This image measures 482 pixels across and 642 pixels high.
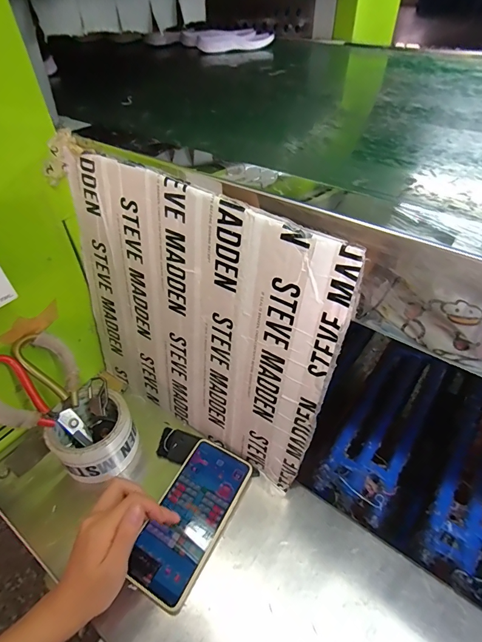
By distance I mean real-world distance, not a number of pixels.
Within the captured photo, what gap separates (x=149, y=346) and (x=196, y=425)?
0.423 feet

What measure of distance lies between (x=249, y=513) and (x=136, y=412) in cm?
21.6

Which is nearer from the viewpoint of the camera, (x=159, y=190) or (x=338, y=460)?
(x=159, y=190)

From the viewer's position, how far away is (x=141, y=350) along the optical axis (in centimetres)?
49.0

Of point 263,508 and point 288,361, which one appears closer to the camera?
point 288,361

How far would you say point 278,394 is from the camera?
366mm

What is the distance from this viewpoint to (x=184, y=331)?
418mm

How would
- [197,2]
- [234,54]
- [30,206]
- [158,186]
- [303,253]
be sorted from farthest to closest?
[234,54] > [197,2] > [30,206] > [158,186] > [303,253]

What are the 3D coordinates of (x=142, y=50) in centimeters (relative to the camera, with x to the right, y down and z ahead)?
(-23.5, -64.9, 86.9)

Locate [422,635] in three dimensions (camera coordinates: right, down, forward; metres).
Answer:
(0.176, 0.307, 0.354)

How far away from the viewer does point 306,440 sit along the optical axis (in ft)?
1.240

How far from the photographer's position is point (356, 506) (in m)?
0.481

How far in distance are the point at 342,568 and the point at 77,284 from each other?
1.517 ft

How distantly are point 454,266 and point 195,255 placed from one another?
19.21 inches

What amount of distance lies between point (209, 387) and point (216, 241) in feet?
0.625

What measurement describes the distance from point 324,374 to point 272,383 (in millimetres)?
65

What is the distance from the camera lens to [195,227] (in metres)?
0.329

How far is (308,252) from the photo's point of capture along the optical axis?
0.272m

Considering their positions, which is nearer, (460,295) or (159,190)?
(159,190)

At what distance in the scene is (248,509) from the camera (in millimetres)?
434

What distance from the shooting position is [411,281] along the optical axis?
0.644 m

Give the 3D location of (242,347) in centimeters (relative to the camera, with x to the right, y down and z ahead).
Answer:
(0.2, 2.7, 36.7)

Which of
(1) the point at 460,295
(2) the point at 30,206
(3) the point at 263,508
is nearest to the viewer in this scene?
(2) the point at 30,206
